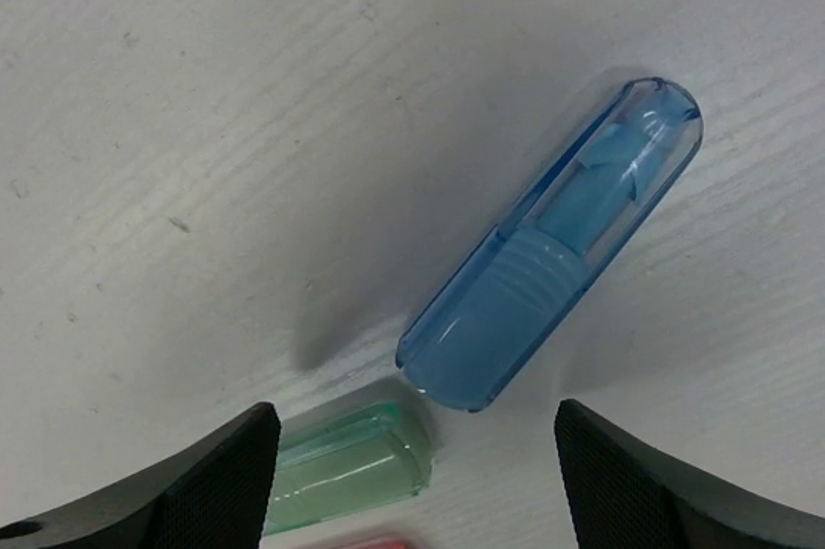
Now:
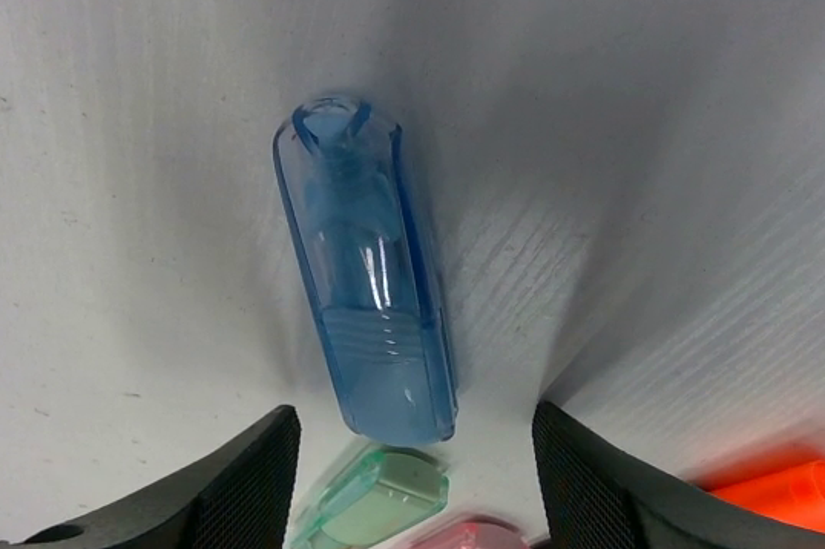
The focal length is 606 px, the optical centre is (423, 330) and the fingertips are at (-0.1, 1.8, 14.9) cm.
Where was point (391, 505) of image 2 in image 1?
[383, 464]
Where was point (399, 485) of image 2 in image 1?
[408, 442]
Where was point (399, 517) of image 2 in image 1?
[362, 491]
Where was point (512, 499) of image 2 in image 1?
[459, 526]
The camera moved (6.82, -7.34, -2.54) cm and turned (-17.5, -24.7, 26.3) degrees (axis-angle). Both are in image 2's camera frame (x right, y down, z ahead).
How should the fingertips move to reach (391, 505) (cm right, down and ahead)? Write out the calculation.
Same point in image 1: (383, 464)
Lens distortion: small
Without the rotation = (383, 464) rotated by (17.5, 24.7, -26.3) degrees = (671, 224)
Disparity in y = 224 - 505 = -281 px
Pixels from centre = 224 - 330 = -106 px
Depth = (focal length * move down - pixels from centre * move ahead) / disparity = (606 * (-7.34) - (-106) * (-2.54)) / (-281) = (-4448.04 - 269.24) / (-281) = -4717.28 / (-281) = 16.8 cm
Right of the camera = (x - centre x) * depth / focal length = (391 - 423) * 16.8 / 606 = -0.9 cm
Down from the camera = (y - centre y) * depth / focal length = (505 - 330) * 16.8 / 606 = 4.9 cm
Offset = (right, down, depth) - fingertips = (-0.9, 4.9, 16.8) - (-0.1, 1.8, 14.9) = (-0.8, 3.1, 1.9) cm
Would the fingertips close on that exact spot? no
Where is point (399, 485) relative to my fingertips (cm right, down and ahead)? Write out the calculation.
Same point in image 1: (408, 442)
Lens distortion: small
Without the rotation = (408, 442) rotated by (17.5, 24.7, -26.3) degrees = (688, 191)
Disparity in y = 191 - 485 = -294 px
Pixels from centre = 191 - 330 = -139 px
Depth = (focal length * move down - pixels from centre * move ahead) / disparity = (606 * (-7.34) - (-139) * (-2.54)) / (-294) = (-4448.04 - 353.06) / (-294) = -4801.1 / (-294) = 16.3 cm
Right of the camera = (x - centre x) * depth / focal length = (399 - 423) * 16.3 / 606 = -0.6 cm
Down from the camera = (y - centre y) * depth / focal length = (485 - 330) * 16.3 / 606 = 4.2 cm
Offset = (right, down, depth) - fingertips = (-0.6, 4.2, 16.3) - (-0.1, 1.8, 14.9) = (-0.5, 2.4, 1.4) cm
Would the fingertips close on that exact spot? no
